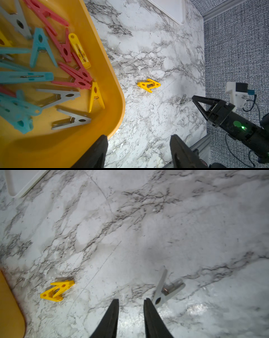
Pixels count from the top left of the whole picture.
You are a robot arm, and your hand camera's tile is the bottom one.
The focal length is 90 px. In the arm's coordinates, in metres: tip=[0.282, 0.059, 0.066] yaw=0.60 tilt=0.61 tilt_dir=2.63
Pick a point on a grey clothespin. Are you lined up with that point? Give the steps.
Grey clothespin: pixel (164, 290)
Spot straight below the gripper: (142, 289)
Offset right in the picture ~ 0.033 m
Offset up in the picture ~ 0.002 m
Picture right, in the arm's axes = (cos(yaw), sin(yaw)) = (cos(0.60), sin(0.60)) = (0.825, 0.565)
Picture up, in the arm's axes = (-sin(yaw), cos(yaw)) = (-0.565, 0.825)
Move = offset right * picture right + offset up * picture up = 0.033 * (0.825, 0.565) + 0.002 * (-0.565, 0.825) = (0.026, 0.020) m
Target = tip + move = (0.282, 0.059) + (0.026, 0.020) = (0.308, 0.079) m
Distance to move = sqrt(0.026**2 + 0.020**2) = 0.033 m
Lined up (within 0.02 m)? 0.033 >= 0.02, so no
